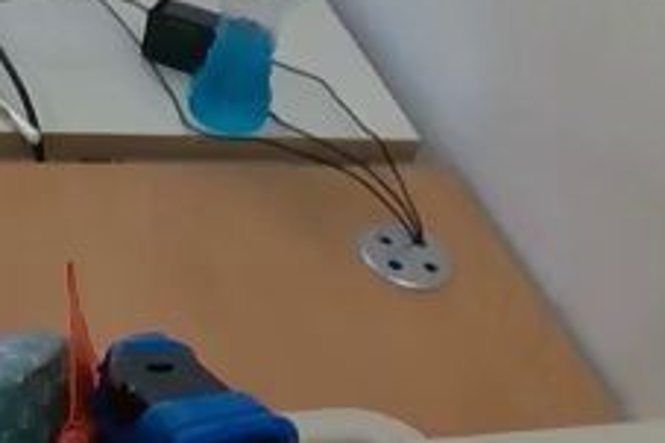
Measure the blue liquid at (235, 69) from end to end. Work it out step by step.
Physical size: about 8.9 cm
Endpoints: (223, 132), (245, 22)
Size in pixels = sqrt((245 - 223)^2 + (132 - 22)^2) = 112 px
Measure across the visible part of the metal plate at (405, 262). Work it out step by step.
Physical size: about 7.0 cm
Endpoints: (362, 243), (448, 272)
Size in pixels = sqrt((448 - 362)^2 + (272 - 243)^2) = 91 px
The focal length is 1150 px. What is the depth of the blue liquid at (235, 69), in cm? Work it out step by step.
Distance = focal length * physical size / size in pixels = 1150 * 8.9 / 112 = 91.4 cm
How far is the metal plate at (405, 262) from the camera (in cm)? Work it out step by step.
Distance = focal length * physical size / size in pixels = 1150 * 7.0 / 91 = 88.5 cm
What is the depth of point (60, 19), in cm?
101.8
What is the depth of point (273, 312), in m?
0.812
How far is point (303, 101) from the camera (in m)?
1.007
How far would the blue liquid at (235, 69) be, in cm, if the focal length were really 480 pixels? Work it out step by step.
Distance = focal length * physical size / size in pixels = 480 * 8.9 / 112 = 38.1 cm
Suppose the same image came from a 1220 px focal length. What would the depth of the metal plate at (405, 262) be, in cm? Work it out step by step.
Distance = focal length * physical size / size in pixels = 1220 * 7.0 / 91 = 93.8 cm
